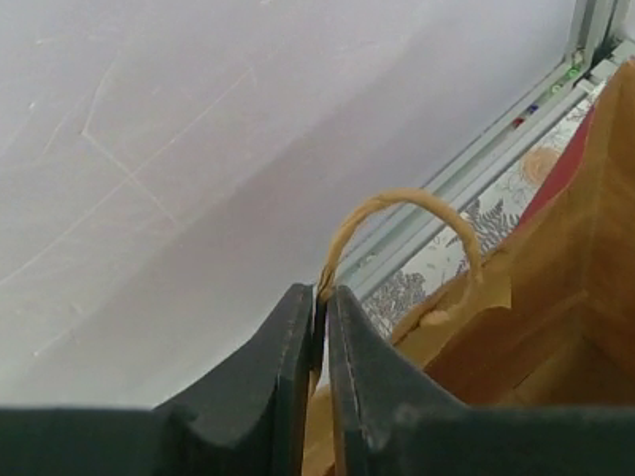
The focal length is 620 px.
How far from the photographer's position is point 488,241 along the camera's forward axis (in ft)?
1.58

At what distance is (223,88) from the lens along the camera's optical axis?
31.4cm

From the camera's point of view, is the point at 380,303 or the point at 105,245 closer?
the point at 105,245

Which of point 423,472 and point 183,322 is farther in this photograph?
point 183,322

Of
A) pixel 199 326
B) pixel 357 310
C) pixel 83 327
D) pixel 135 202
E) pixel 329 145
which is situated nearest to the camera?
pixel 357 310

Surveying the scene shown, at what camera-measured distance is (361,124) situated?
0.42 metres

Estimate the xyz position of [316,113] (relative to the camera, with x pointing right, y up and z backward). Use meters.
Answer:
(0.000, 0.077, -0.378)

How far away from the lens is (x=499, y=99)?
0.53 m

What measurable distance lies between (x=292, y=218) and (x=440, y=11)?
170mm

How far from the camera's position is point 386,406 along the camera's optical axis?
79 mm

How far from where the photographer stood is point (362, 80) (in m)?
0.39

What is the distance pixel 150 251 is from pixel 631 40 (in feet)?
1.51

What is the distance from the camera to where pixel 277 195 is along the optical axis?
16.06 inches

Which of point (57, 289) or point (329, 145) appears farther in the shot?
point (329, 145)

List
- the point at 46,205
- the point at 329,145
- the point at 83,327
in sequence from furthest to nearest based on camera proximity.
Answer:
the point at 329,145 → the point at 83,327 → the point at 46,205

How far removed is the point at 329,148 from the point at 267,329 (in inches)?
12.09

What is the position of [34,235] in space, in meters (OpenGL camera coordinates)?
(-0.136, 0.001, -0.298)

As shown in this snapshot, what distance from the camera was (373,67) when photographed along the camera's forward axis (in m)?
0.39

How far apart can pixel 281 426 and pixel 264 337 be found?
0.111ft

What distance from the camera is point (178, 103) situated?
30.3 cm

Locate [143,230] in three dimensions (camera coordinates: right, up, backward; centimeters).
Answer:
(-9.7, 0.4, -34.6)

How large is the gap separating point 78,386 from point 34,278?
11.6 centimetres

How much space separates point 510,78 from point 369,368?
481mm
